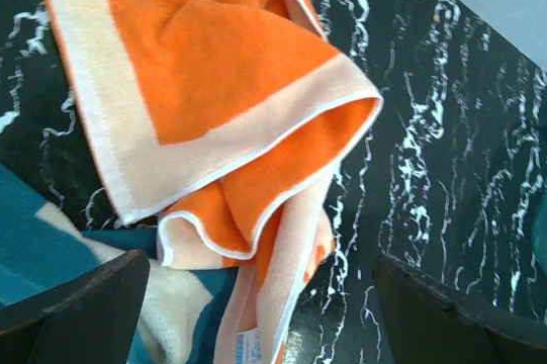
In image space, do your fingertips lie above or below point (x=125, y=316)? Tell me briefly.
The fingertips appear above point (x=125, y=316) in the picture.
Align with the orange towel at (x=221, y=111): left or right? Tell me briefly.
For the orange towel at (x=221, y=111), it's left.
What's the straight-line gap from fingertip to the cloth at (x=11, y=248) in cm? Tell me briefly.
18.1 centimeters in a straight line.
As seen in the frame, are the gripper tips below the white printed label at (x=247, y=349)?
No.
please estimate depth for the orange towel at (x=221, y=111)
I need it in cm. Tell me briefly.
Around 32.1 centimeters.
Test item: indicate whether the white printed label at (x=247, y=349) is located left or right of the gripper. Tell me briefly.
Easy: left.
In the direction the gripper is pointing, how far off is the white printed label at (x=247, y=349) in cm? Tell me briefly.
Around 2.9 centimeters forward.
